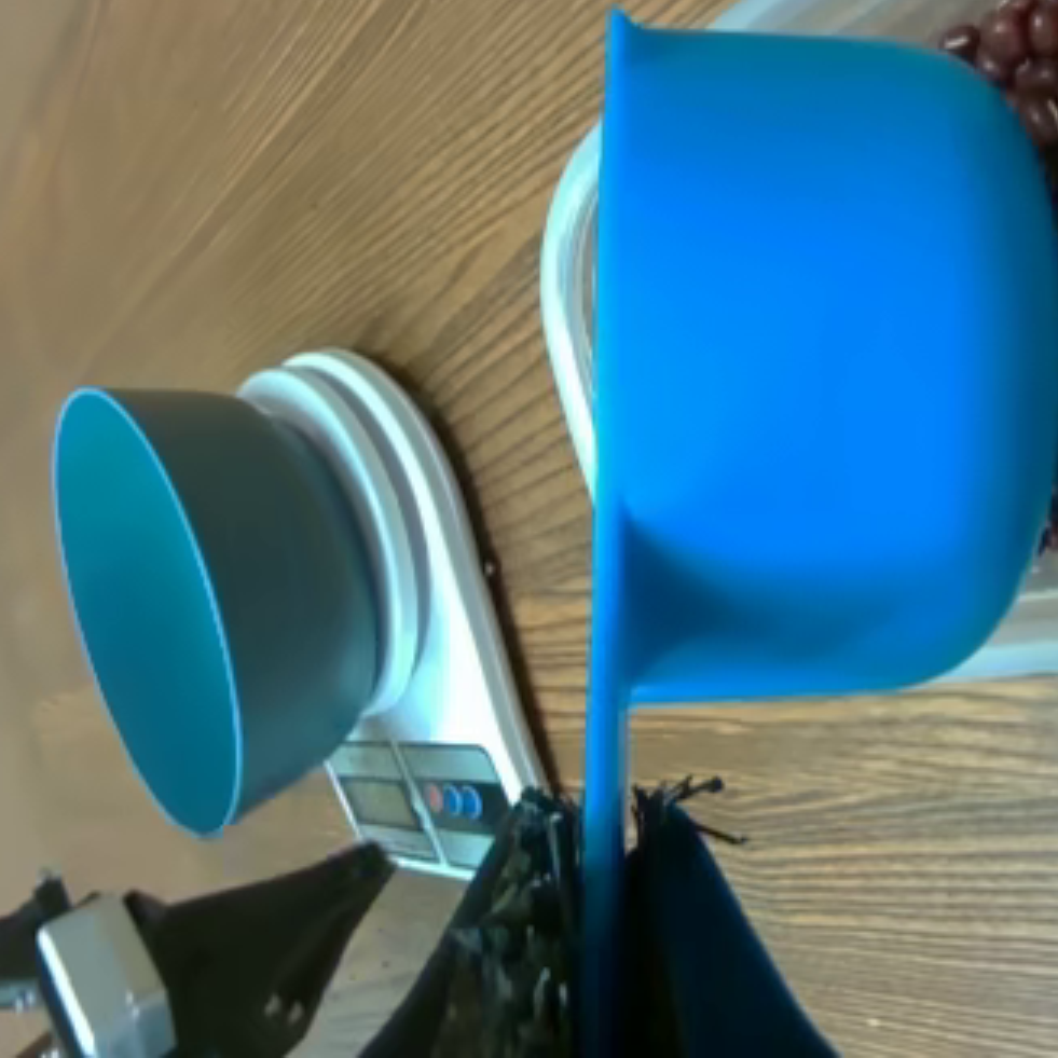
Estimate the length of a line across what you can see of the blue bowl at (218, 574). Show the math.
True size: about 13.7 cm
Edges: (163, 393), (277, 791)
Apparent size = sqrt((277 - 163)^2 + (791 - 393)^2) = 414 px
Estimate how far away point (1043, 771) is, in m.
0.242
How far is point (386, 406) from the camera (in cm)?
38.0
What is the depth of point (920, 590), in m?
0.093
